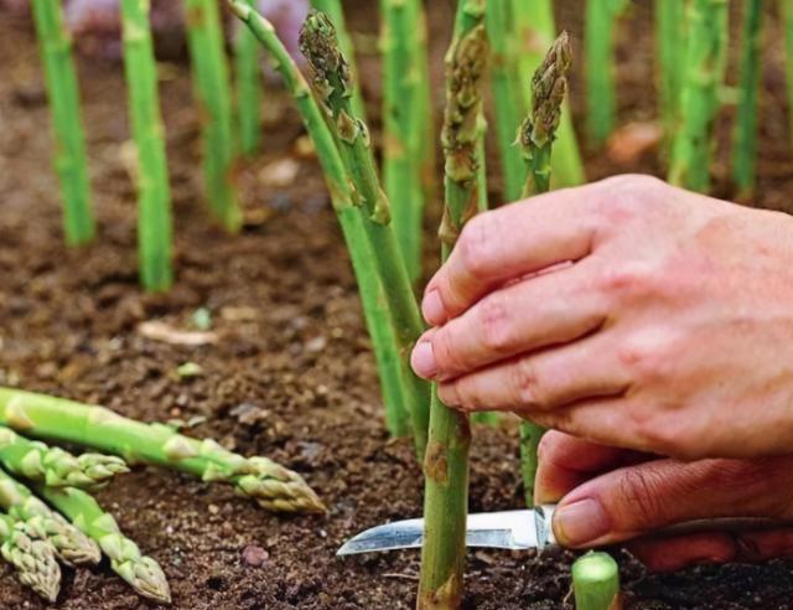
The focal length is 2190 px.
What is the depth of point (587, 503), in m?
0.705
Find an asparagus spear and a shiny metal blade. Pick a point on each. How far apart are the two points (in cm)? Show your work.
Asparagus spear: at (539, 181), depth ≈ 70.0 cm
Shiny metal blade: at (477, 533), depth ≈ 74.1 cm
Difference across the image ≈ 11.8 cm
Depth difference = 74.1 − 70.0 = 4.1 cm
Total distance = √(difference across the image² + depth difference²) = √(11.8² + 4.1²) = 12.5 cm
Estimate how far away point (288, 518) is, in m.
0.810
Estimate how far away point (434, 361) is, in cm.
66.5
